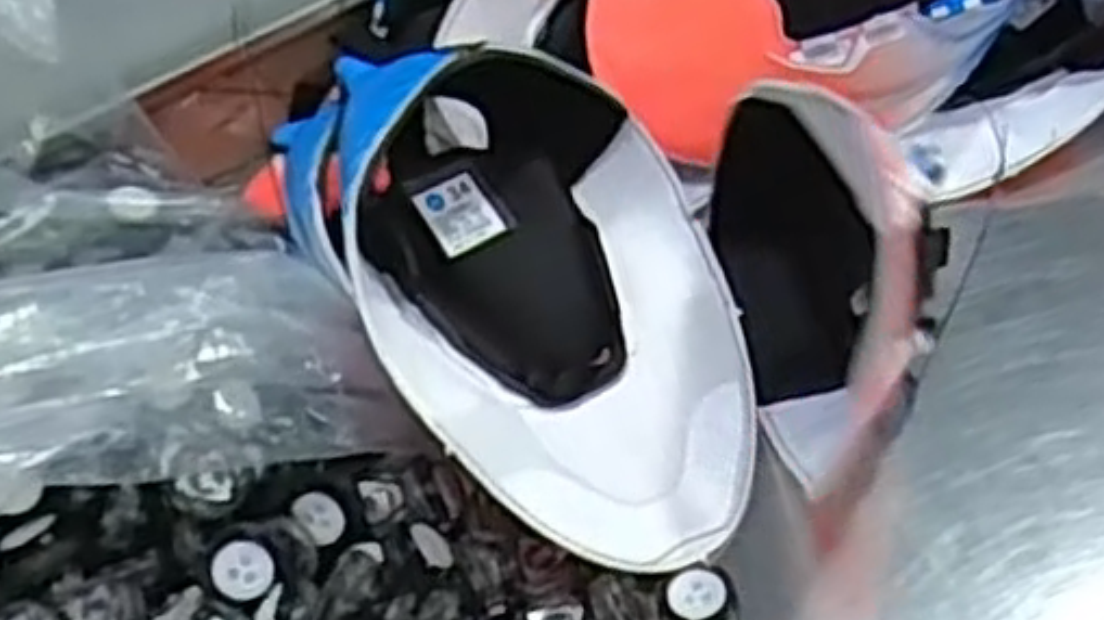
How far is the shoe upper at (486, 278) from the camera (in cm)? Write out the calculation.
Edge pixels: (354, 57), (704, 562)
Physical span ≈ 22.7 cm
Span in the image = √((704 − 354)² + (562 − 57)²) = 614 px
Focal length ≈ 1430 px
Depth = focal length × physical span / span in the image = 1430 × 22.7 / 614 = 52.9 cm
